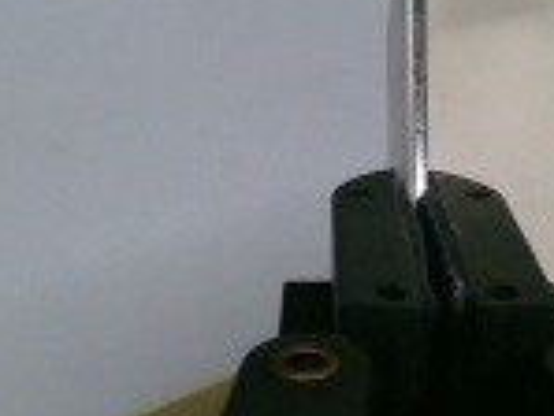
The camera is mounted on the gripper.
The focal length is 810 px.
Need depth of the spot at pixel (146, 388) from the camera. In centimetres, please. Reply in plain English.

The spot at pixel (146, 388) is at a depth of 23.8 centimetres.

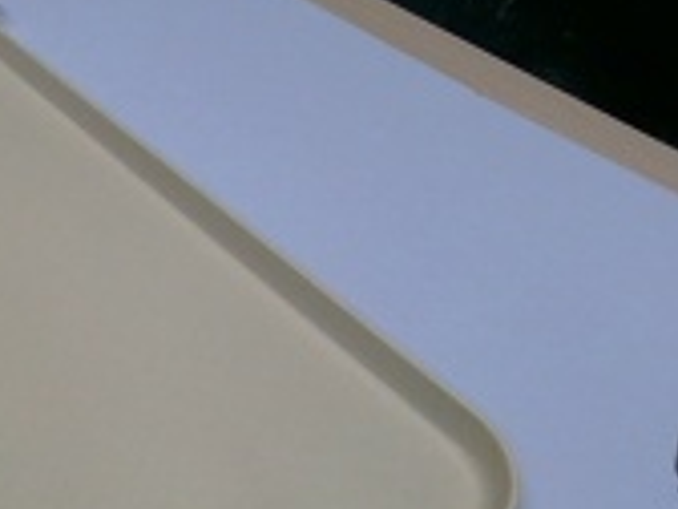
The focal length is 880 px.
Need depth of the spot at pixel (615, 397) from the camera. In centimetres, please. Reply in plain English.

The spot at pixel (615, 397) is at a depth of 34.7 centimetres.

